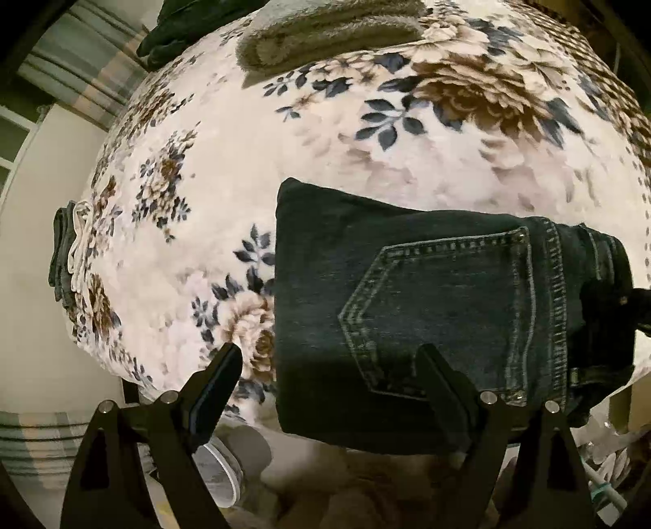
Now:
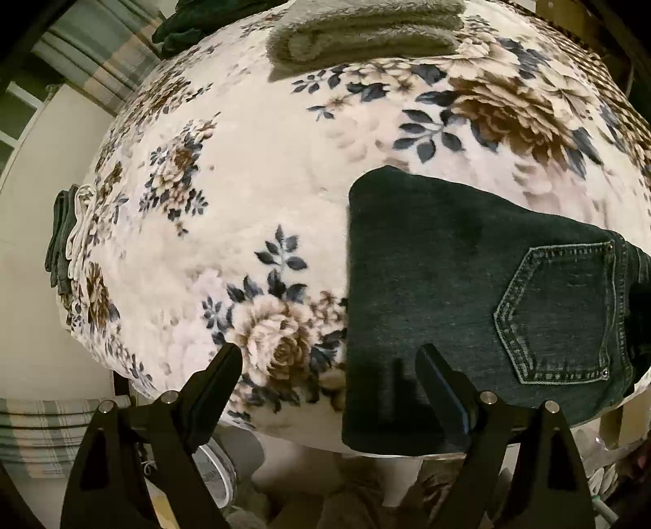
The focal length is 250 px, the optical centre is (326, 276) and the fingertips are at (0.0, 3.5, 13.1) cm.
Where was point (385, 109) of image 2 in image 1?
[349, 101]
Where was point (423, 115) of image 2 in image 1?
[385, 103]
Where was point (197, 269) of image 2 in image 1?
[186, 271]
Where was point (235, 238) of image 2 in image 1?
[219, 238]
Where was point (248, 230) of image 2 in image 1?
[229, 230]
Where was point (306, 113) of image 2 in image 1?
[275, 114]
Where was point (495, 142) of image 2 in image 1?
[459, 121]
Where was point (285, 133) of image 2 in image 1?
[257, 136]
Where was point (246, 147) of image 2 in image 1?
[223, 153]
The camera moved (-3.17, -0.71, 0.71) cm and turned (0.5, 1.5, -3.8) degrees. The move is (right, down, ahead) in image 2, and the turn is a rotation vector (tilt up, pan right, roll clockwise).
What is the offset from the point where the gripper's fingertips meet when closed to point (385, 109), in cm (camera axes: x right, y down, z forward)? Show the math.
Same point in image 1: (349, 101)
Lens distortion: too large to triangulate
Depth by eye ≈ 21.6 cm
Right of the camera ≈ 6.3 cm
Down from the camera ≈ -17.7 cm
From the fingertips = (right, down, depth) - fingertips = (6.3, -17.7, 21.6) - (0.0, 3.5, 13.1) = (6.3, -21.2, 8.5) cm
Would closing now pinch that exact spot? no
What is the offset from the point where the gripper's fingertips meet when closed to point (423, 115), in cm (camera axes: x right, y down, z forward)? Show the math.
Same point in image 1: (385, 103)
Lens distortion: too large to triangulate
Depth by eye ≈ 20.1 cm
Right of the camera ≈ 9.9 cm
Down from the camera ≈ -16.4 cm
From the fingertips = (right, down, depth) - fingertips = (9.9, -16.4, 20.1) - (0.0, 3.5, 13.1) = (9.9, -19.9, 7.0) cm
Would closing now pinch that exact spot? no
